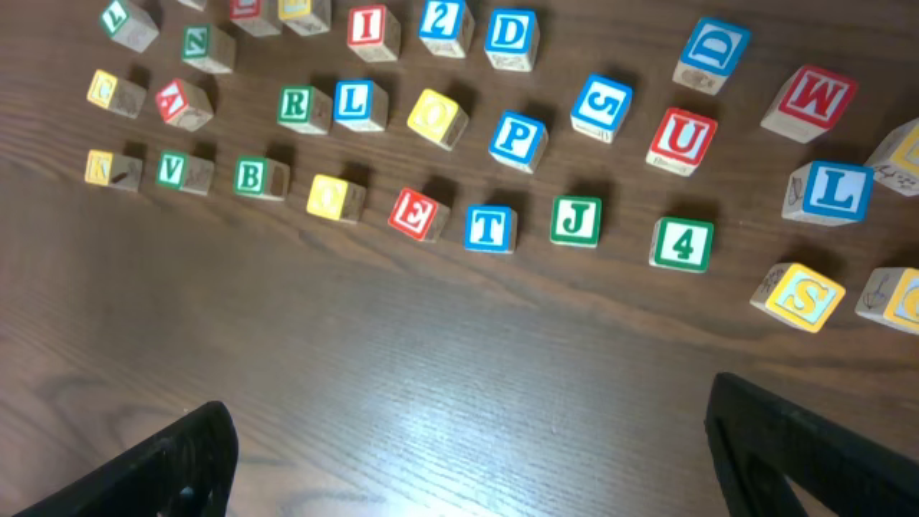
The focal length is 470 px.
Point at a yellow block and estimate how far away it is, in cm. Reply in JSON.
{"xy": [104, 85], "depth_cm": 42.4}
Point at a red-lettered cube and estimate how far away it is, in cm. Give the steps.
Location: (681, 142)
Edge pixels: (669, 172), (693, 113)
Apparent size = sqrt((693 - 669)**2 + (172 - 113)**2) = 64 px
Physical size ~ 3.7 cm
Depth = focal length * physical size / apparent size = 470 * 3.7 / 64 = 27.2 cm
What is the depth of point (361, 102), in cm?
34.6
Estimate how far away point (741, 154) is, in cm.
29.8
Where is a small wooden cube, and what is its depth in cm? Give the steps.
Location: (799, 296)
Edge pixels: (783, 322), (812, 271)
Apparent size = sqrt((812 - 783)**2 + (322 - 271)**2) = 59 px
Physical size ~ 3.3 cm
Depth = focal length * physical size / apparent size = 470 * 3.3 / 59 = 26.3 cm
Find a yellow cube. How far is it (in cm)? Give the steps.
Location: (336, 196)
Edge pixels: (311, 193), (362, 206)
Apparent size = sqrt((362 - 311)**2 + (206 - 193)**2) = 53 px
Physical size ~ 4.0 cm
Depth = focal length * physical size / apparent size = 470 * 4.0 / 53 = 35.5 cm
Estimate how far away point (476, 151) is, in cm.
35.0
